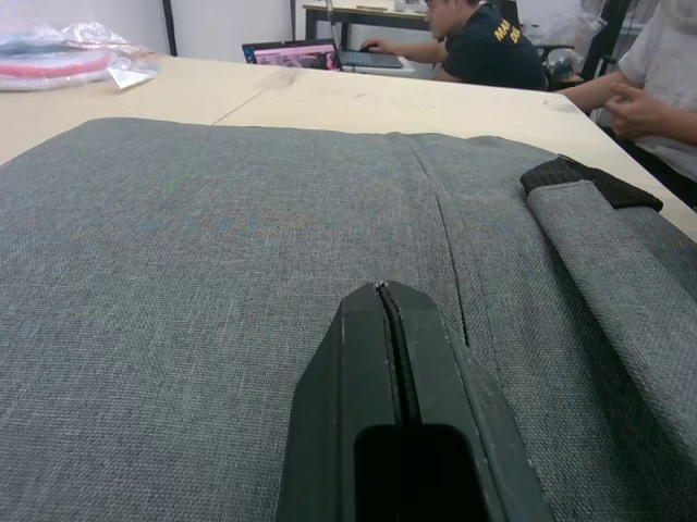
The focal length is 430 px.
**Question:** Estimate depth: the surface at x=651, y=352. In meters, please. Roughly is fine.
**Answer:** Depth: 0.09 m.

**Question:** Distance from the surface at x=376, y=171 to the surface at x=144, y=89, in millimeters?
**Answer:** roughly 452 mm

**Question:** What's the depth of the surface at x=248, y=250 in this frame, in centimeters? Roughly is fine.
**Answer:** The surface at x=248, y=250 sits about 13 cm away.

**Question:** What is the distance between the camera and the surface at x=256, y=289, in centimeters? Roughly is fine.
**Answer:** Roughly 12 cm.

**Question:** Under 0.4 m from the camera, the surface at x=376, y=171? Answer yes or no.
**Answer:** yes

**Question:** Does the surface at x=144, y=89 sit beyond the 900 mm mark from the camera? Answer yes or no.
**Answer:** no

